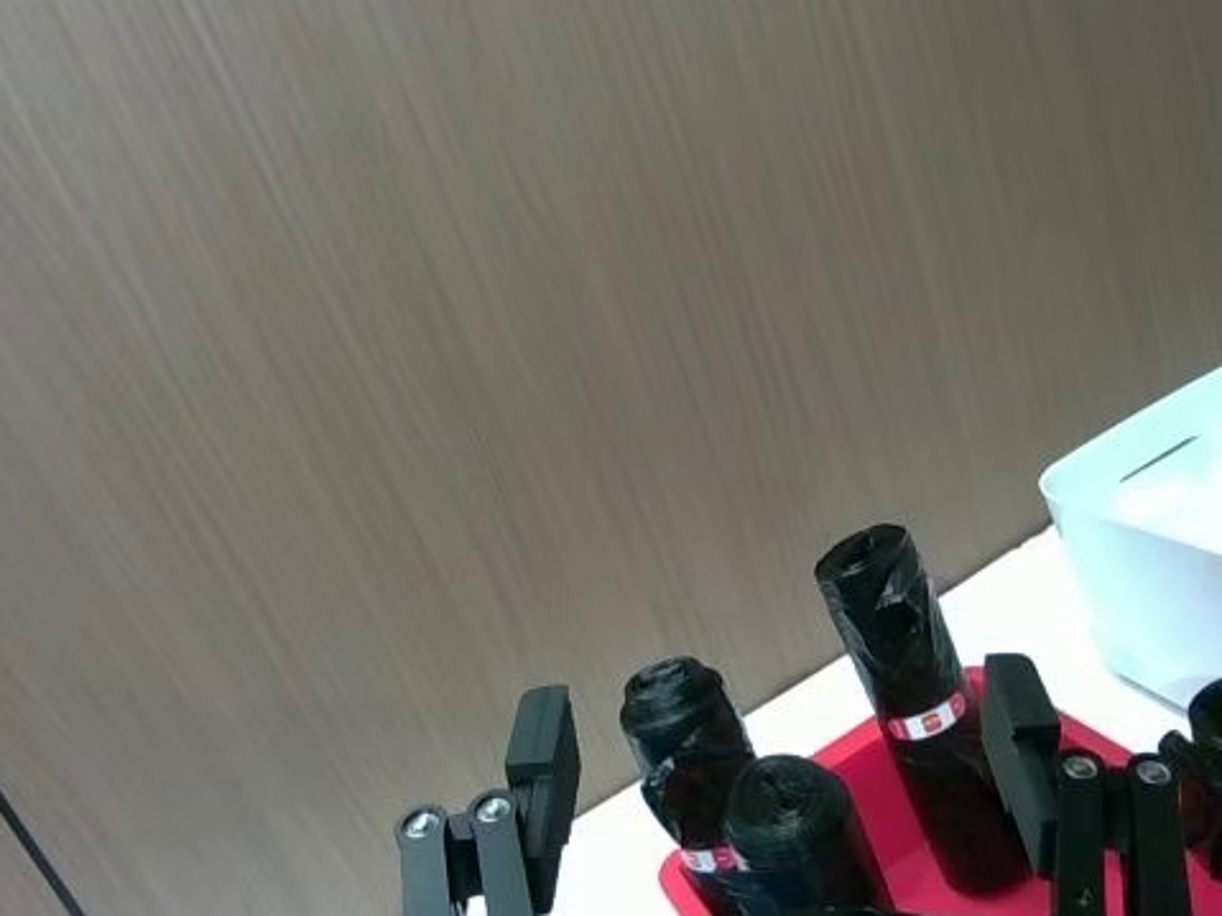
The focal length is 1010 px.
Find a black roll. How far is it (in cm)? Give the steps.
Position in the image: (797, 835)
Edges: (735, 851), (857, 824)
Span in pixels = √((857 − 735)² + (851 − 824)²) = 125 px
Actual span ≈ 3.6 cm
Distance = focal length × actual span ÷ span in pixels = 1010 × 3.6 ÷ 125 = 29.1 cm
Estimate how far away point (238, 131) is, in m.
0.461
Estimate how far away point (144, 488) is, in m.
0.460
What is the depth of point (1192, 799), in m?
0.270
